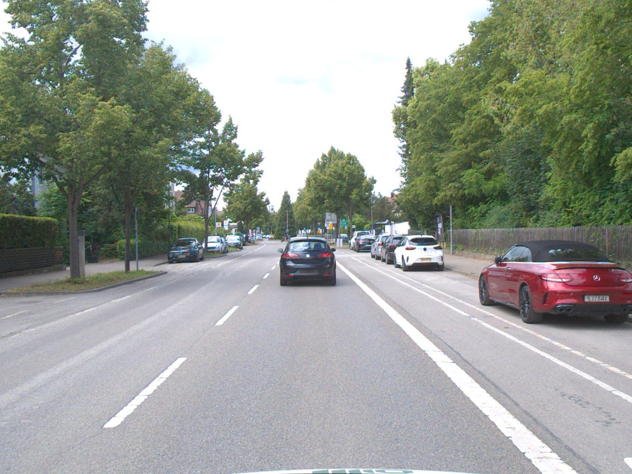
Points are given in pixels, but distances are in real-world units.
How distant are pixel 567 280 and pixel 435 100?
32794mm

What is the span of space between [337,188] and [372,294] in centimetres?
4887

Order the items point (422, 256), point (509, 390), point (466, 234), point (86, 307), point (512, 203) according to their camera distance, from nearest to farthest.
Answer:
point (509, 390) < point (86, 307) < point (422, 256) < point (512, 203) < point (466, 234)

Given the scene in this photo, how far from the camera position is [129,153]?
22510 mm

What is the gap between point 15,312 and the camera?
1458 centimetres

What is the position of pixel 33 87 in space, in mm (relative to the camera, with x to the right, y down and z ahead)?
(-8628, -4352, 19632)

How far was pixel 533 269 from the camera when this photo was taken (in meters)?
11.2

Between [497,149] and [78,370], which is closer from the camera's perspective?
[78,370]

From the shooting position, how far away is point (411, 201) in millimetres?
48639

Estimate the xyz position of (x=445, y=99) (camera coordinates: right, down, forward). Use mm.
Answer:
(7714, -7819, 37793)

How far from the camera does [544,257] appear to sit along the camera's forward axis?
1135cm

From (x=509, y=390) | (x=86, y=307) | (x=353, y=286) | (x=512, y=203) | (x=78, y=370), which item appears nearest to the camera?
(x=509, y=390)

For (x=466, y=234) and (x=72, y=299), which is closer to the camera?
(x=72, y=299)

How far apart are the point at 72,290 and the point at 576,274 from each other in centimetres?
1433

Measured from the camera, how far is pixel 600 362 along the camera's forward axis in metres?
7.75

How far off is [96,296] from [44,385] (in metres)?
11.3

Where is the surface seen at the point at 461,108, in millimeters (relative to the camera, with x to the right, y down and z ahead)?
(9035, -7633, 39349)

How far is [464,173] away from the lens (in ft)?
108

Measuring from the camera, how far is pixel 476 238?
33.2m

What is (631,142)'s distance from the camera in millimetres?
17519

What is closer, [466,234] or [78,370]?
[78,370]

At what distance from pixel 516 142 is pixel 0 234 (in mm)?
23937

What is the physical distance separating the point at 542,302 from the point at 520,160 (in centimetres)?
1735
